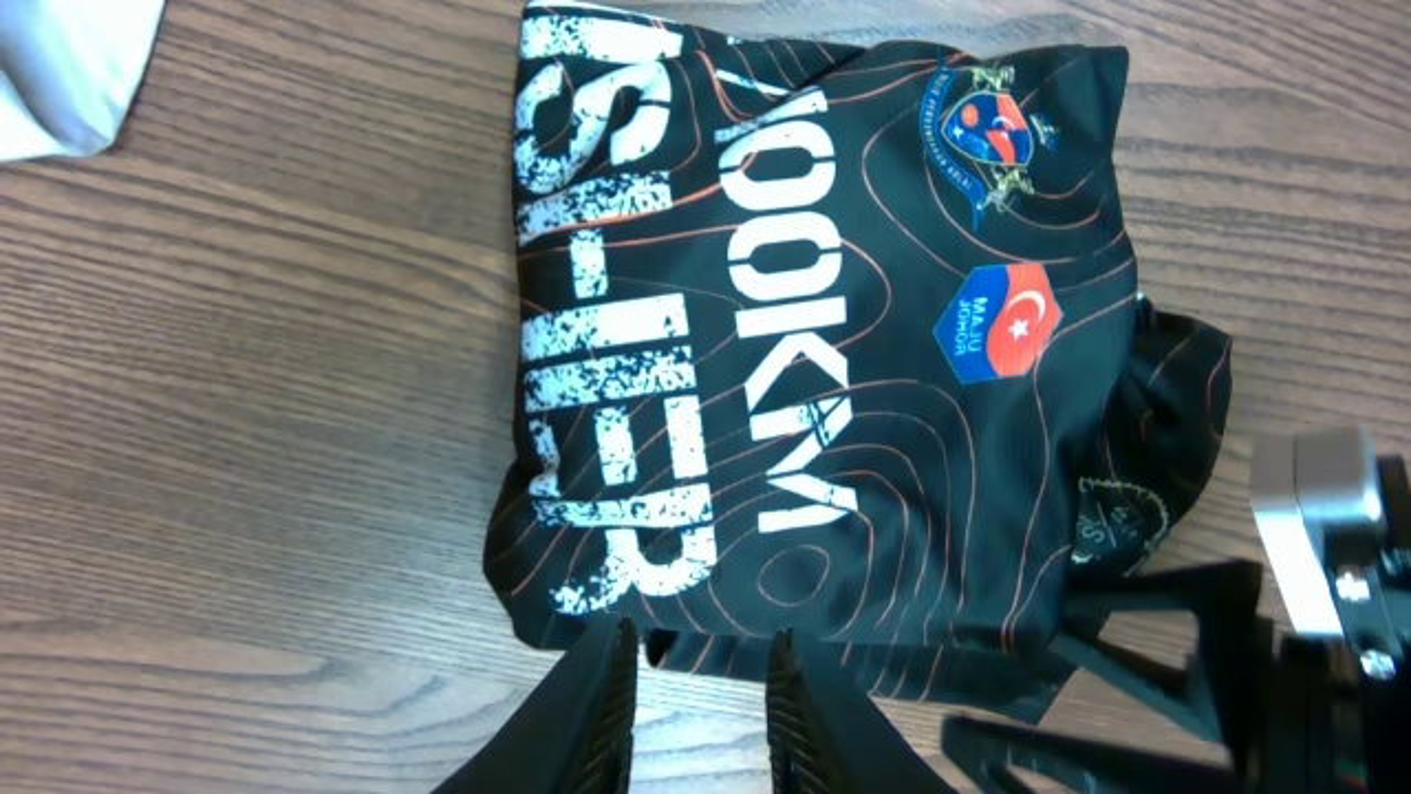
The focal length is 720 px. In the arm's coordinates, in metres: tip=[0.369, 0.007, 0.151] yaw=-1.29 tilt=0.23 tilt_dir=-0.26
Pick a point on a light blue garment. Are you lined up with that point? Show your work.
Light blue garment: at (76, 43)
Where the gripper would land: (656, 417)
Error right in the image ≈ -0.155 m
Error up in the image ≈ 0.100 m
Image right, in the arm's axes = (cos(yaw), sin(yaw)) = (cos(-1.29), sin(-1.29)) = (0.277, -0.961)
Image up, in the arm's axes = (-sin(yaw), cos(yaw)) = (0.961, 0.277)
Move = error right × image right + error up × image up = -0.155 × (0.277, -0.961) + 0.100 × (0.961, 0.277) = (0.053, 0.177) m
Target = tip + move = (0.369, 0.007) + (0.053, 0.177) = (0.422, 0.184) m
Length of the move = √(0.053² + 0.177²) = 0.185 m
Lined up (within 0.02 m)? 0.185 ≥ 0.02, so no
